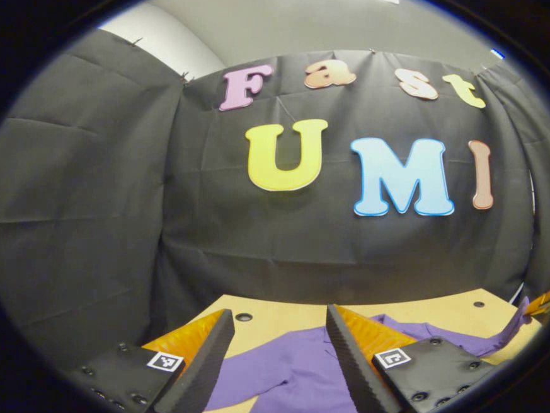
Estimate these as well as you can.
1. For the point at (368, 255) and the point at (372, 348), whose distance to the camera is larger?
point at (368, 255)
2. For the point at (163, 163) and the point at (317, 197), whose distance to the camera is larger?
point at (163, 163)
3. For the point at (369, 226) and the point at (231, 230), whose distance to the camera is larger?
point at (231, 230)
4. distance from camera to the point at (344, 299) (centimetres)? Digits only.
67
